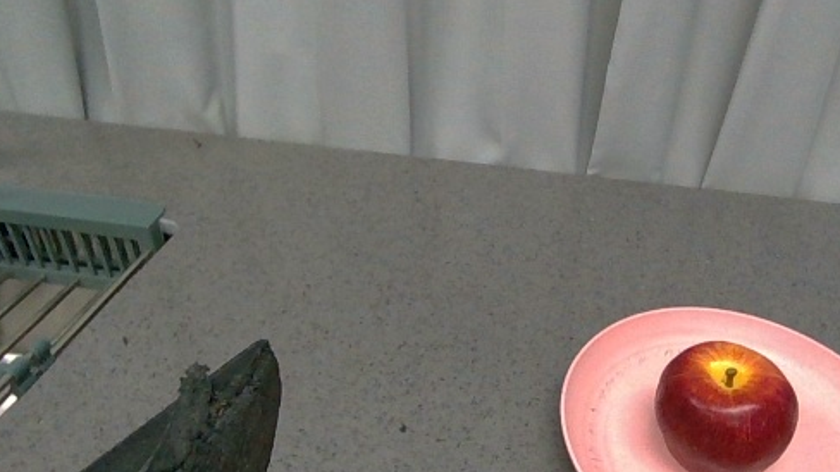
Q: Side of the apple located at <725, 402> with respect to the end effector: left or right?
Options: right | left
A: right
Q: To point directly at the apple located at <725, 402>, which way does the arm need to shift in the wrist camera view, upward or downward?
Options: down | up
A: down
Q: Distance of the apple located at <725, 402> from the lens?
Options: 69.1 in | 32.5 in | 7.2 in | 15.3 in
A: 15.3 in
